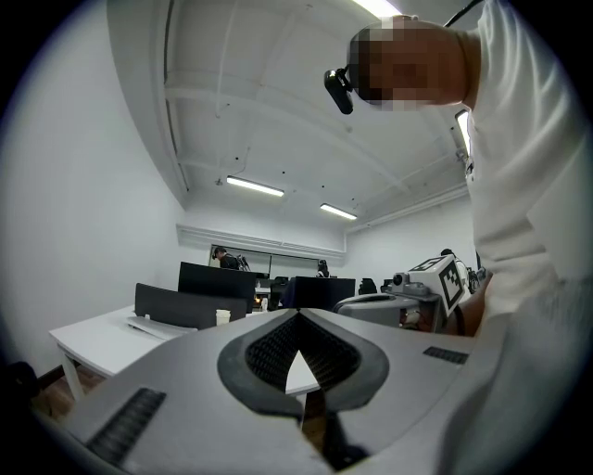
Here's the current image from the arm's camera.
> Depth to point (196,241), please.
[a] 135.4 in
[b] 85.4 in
a
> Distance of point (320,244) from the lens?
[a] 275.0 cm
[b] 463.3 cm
b
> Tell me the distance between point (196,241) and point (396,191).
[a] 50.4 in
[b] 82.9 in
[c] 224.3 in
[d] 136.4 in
c
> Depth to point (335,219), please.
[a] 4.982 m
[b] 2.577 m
a
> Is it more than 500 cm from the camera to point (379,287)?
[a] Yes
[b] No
b
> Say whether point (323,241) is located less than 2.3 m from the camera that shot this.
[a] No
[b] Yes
a
